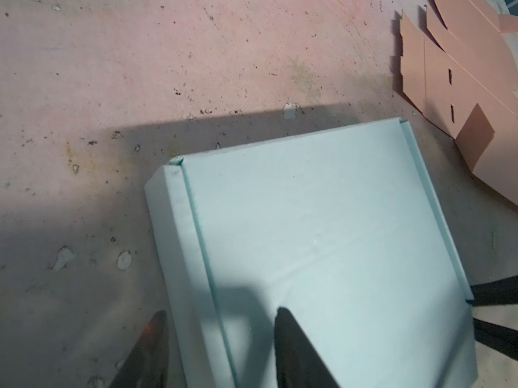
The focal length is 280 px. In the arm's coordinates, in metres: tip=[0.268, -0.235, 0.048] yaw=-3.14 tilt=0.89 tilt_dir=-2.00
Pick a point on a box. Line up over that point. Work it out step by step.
Box: pixel (329, 232)
Going straight down, the gripper lands at: (217, 323)
Error right in the picture ~ 0.053 m
Error up in the picture ~ 0.029 m
Picture right, in the arm's axes = (cos(yaw), sin(yaw)) = (cos(-3.14), sin(-3.14)) = (-1.000, -0.002)
Picture up, in the arm's axes = (-sin(yaw), cos(yaw)) = (0.002, -1.000)
Move = error right * picture right + error up * picture up = 0.053 * (-1.000, -0.002) + 0.029 * (0.002, -1.000) = (-0.053, -0.029) m
Goal = tip + move = (0.268, -0.235) + (-0.053, -0.029) = (0.215, -0.264) m
Length of the move = sqrt((-0.053)**2 + (-0.029)**2) = 0.060 m
Lined up already (within 0.02 m)? 0.060 >= 0.02, so no
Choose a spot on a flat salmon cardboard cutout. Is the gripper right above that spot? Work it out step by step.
Flat salmon cardboard cutout: pixel (474, 91)
Going straight down, the gripper lands at: (217, 323)
Error right in the picture ~ 0.344 m
Error up in the picture ~ 0.187 m
Picture right, in the arm's axes = (cos(yaw), sin(yaw)) = (cos(-3.14), sin(-3.14)) = (-1.000, -0.002)
Picture up, in the arm's axes = (-sin(yaw), cos(yaw)) = (0.002, -1.000)
Move = error right * picture right + error up * picture up = 0.344 * (-1.000, -0.002) + 0.187 * (0.002, -1.000) = (-0.344, -0.188) m
Goal = tip + move = (0.268, -0.235) + (-0.344, -0.188) = (-0.076, -0.423) m
Length of the move = sqrt((-0.344)**2 + (-0.188)**2) = 0.392 m
Lined up (within 0.02 m)? 0.392 >= 0.02, so no
